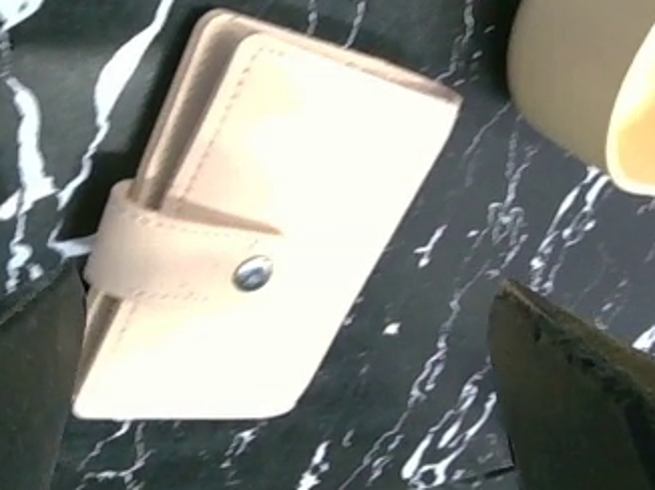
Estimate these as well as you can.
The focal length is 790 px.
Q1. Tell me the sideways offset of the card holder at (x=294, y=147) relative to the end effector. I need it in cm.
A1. In the left-right direction, the card holder at (x=294, y=147) is displaced from the claw by 0.2cm to the right.

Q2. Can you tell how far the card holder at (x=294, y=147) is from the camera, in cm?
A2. The photo places the card holder at (x=294, y=147) at a depth of 17.5cm.

